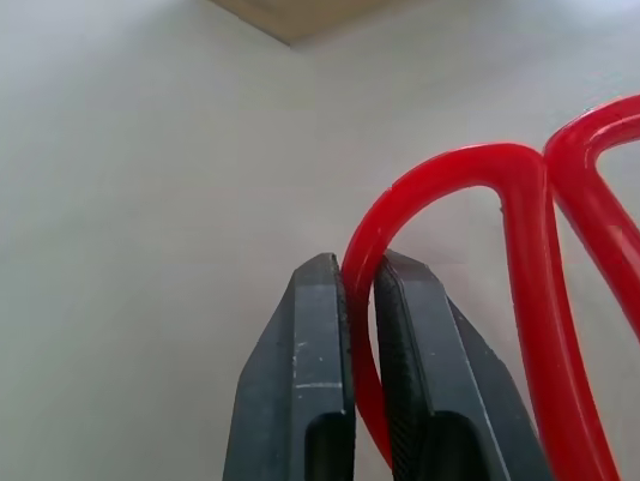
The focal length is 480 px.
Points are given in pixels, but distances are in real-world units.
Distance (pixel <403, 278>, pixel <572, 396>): 1.2 in
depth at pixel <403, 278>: 3.1 in
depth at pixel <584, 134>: 3.7 in
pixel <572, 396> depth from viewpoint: 2.8 in
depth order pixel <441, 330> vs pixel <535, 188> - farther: pixel <535, 188>
